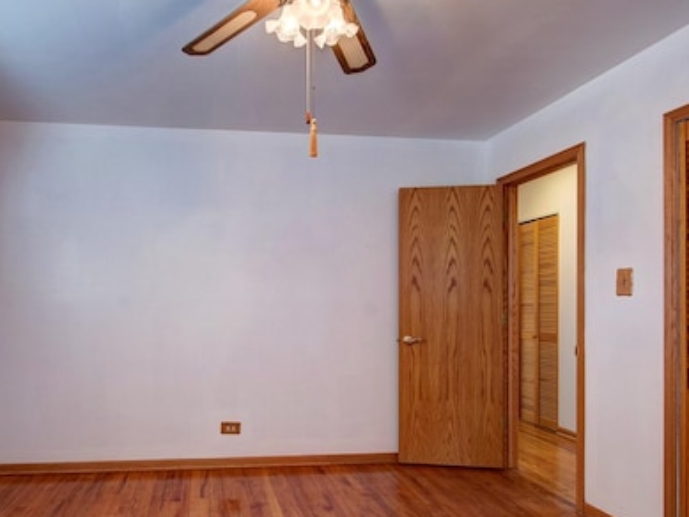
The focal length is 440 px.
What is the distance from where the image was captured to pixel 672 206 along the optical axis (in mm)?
2573

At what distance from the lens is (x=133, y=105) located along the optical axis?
2788mm

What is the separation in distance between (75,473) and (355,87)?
10.7 ft

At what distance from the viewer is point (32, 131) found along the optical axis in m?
2.93

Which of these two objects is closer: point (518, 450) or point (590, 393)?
point (590, 393)

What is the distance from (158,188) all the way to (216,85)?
38.0 inches

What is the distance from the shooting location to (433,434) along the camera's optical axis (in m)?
3.45

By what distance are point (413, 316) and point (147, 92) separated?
96.9 inches

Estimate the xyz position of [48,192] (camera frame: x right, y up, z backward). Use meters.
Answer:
(-2.19, 0.50, -2.92)

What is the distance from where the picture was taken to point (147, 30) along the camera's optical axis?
2065 mm

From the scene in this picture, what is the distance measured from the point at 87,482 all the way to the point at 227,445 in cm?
102

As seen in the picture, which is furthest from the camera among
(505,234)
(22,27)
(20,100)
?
(505,234)

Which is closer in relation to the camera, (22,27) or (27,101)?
(22,27)

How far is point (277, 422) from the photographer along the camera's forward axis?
3.25 meters

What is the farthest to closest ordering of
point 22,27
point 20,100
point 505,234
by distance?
1. point 505,234
2. point 20,100
3. point 22,27

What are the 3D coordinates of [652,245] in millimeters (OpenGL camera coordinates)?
(1530, 42, -2647)

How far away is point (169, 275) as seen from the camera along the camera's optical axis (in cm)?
313

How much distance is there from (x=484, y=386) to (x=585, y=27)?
2.32 metres

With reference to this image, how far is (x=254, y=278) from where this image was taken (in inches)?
131

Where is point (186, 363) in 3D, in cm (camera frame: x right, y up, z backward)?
(-122, -81, -310)

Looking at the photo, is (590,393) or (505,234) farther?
(505,234)

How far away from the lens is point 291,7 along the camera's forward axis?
150 centimetres

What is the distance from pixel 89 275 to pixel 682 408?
11.8 feet
